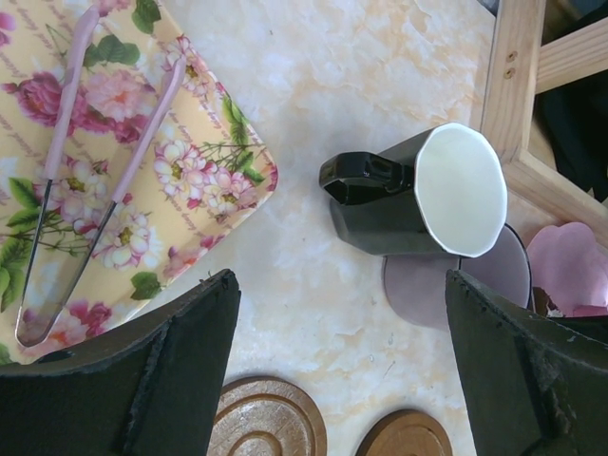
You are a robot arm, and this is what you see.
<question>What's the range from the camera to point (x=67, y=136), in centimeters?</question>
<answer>24.2 cm</answer>
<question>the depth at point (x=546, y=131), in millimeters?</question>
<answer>488 mm</answer>
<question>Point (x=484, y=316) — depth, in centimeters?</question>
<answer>10.4 cm</answer>
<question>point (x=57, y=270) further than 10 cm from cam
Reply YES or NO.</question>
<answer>YES</answer>
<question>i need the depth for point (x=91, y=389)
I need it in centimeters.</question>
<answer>6.6 cm</answer>
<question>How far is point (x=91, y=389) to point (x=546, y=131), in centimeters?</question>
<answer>56.0 cm</answer>
